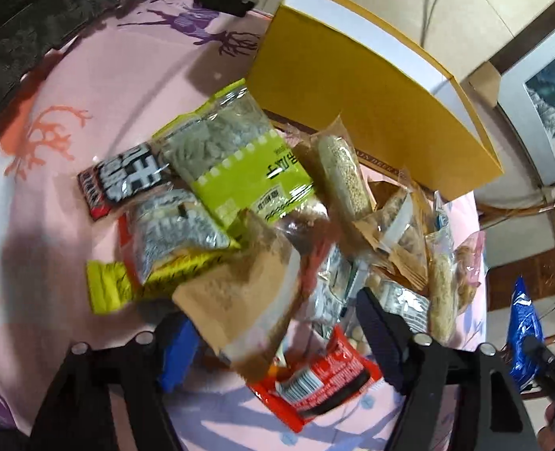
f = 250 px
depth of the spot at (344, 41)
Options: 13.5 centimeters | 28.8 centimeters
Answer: 13.5 centimeters
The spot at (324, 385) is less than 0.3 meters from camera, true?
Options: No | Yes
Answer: Yes
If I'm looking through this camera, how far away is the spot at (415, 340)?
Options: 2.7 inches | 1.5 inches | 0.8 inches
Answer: 2.7 inches
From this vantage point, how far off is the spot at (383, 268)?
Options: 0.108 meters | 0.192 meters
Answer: 0.192 meters
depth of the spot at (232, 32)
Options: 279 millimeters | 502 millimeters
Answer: 279 millimeters
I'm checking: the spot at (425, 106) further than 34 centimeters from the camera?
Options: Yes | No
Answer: No
